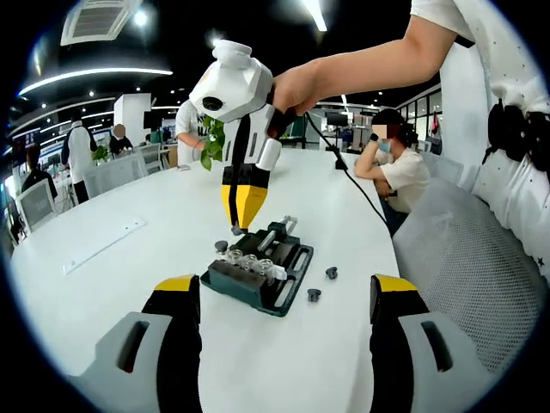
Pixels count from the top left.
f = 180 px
### So which is further, point <388, 72> or the dark vise located at <292, 268>?
Farther: the dark vise located at <292, 268>

### At what distance from the camera does point <192, 163> appear?
Its depth is about 1.183 m.

### Tell me the distance from the viewpoint to the grey rubber stopper located at <222, 246>.
Roughly 0.228 m.

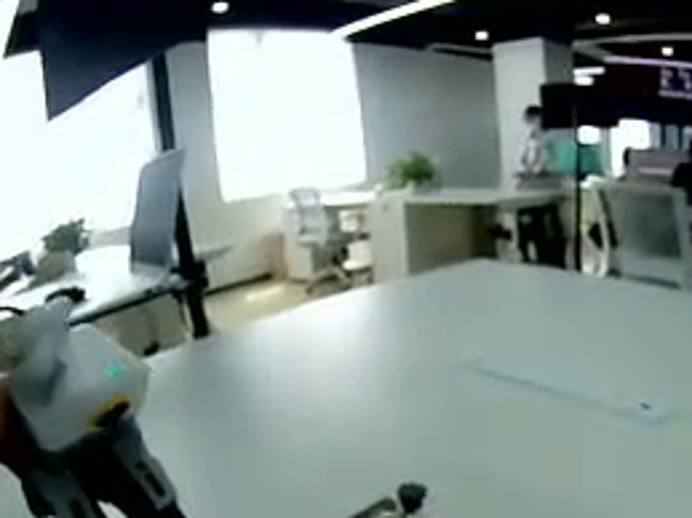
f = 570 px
### So which is further, point <372, 276> or point <105, 311>?
Farther: point <372, 276>

### At what distance from the camera does point <391, 60> appear?
Its depth is about 5.724 m.

### Tell me the distance from the viewpoint to point <284, 356>.
Roughly 0.824 m.

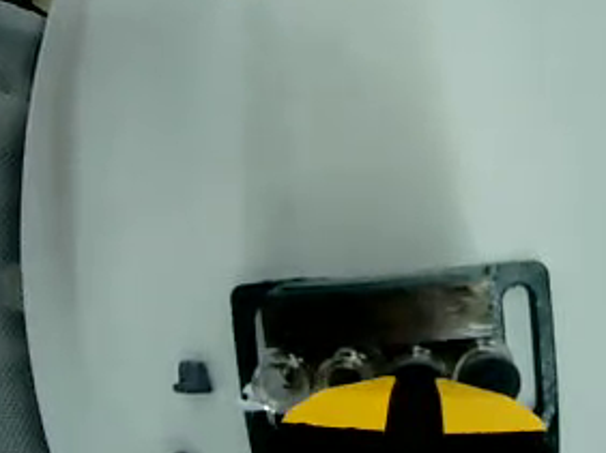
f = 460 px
### So which is further, point <312, 363> or point <435, 211>?
Farther: point <435, 211>

### At what distance from the camera does the vials located at <338, 372> appear?
Its depth is about 0.146 m.

### Tell me the distance from the viewpoint to point <280, 235>.
Roughly 0.206 m.

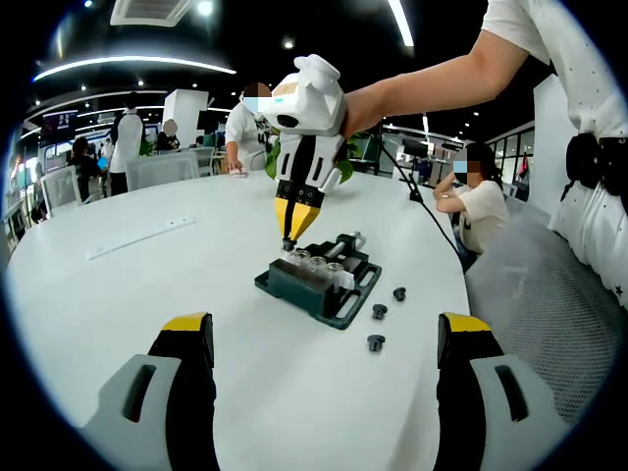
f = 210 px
### So which is further, the stopper located at <287, 241> or point <194, 326>?
Farther: the stopper located at <287, 241>

### At what distance from the camera does point <321, 130> appear?
Its depth is about 0.202 m.

### Tell me the distance from the viewpoint to point <316, 336>.
Roughly 0.199 m.

